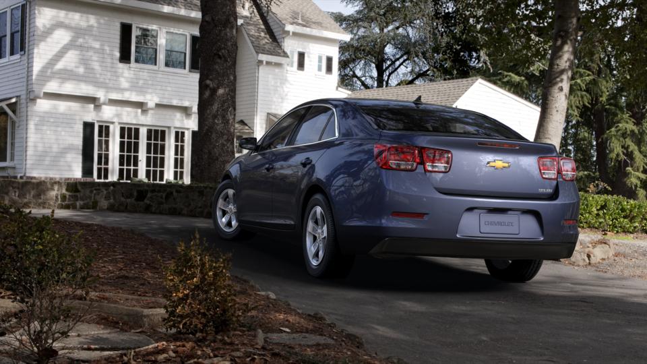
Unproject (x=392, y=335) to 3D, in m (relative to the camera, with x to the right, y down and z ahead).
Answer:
(0.48, 1.06, 5.53)

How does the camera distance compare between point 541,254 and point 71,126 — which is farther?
point 71,126

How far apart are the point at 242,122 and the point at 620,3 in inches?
597

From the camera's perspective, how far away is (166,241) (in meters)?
9.29

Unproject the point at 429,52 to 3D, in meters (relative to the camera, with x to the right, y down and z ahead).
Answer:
(6.10, -7.41, 45.72)

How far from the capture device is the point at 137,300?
533cm

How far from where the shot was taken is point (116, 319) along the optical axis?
15.6 feet

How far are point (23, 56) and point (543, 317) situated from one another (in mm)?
20943

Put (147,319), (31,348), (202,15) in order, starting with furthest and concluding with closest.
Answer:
(202,15)
(147,319)
(31,348)

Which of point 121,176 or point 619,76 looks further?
point 121,176

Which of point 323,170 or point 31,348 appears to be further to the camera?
point 323,170

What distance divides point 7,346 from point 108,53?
71.5ft

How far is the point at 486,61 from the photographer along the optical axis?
135ft

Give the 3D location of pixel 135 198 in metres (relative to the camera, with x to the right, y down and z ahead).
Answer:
(-3.62, 0.32, 15.29)

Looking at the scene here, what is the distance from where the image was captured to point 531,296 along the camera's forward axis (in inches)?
292

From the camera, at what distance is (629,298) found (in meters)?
7.63

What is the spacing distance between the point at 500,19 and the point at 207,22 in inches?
238

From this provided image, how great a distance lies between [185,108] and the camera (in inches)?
1032

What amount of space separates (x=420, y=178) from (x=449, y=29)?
38739 millimetres

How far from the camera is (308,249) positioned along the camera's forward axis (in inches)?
303

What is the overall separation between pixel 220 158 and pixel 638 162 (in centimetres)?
2515

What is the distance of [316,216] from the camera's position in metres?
7.56

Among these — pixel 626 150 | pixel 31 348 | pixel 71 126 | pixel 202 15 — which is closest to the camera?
pixel 31 348
